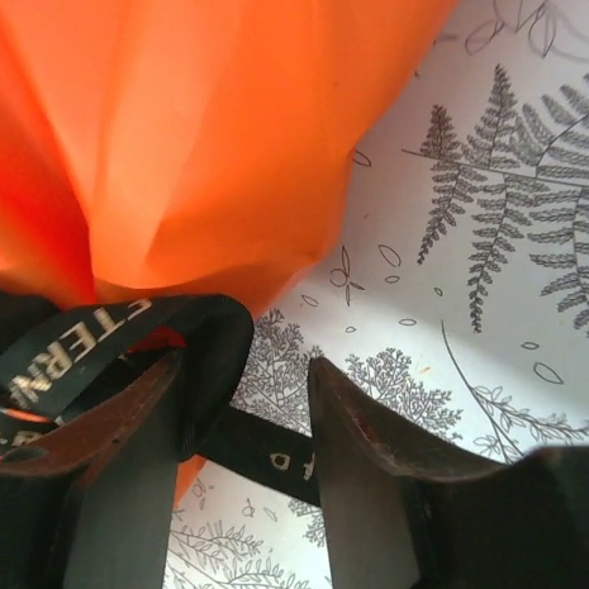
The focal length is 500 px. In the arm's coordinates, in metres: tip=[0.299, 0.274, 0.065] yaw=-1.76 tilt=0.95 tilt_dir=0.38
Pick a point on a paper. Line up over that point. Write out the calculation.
Paper: at (484, 290)
Where the gripper would land: (246, 366)
Gap right in the picture ≈ 0.055 m
Gap up in the picture ≈ 0.022 m
Picture right, in the arm's axes = (cos(yaw), sin(yaw)) = (cos(-1.76), sin(-1.76)) = (-0.188, -0.982)
Picture up, in the arm's axes = (-sin(yaw), cos(yaw)) = (0.982, -0.188)
Move = gap right × picture right + gap up × picture up = 0.055 × (-0.188, -0.982) + 0.022 × (0.982, -0.188) = (0.011, -0.058) m
Goal = tip + move = (0.299, 0.274) + (0.011, -0.058) = (0.310, 0.216) m
Length of the move = √(0.011² + (-0.058)²) = 0.059 m
Lined up to begin with (within 0.02 m)? 0.059 ≥ 0.02, so no
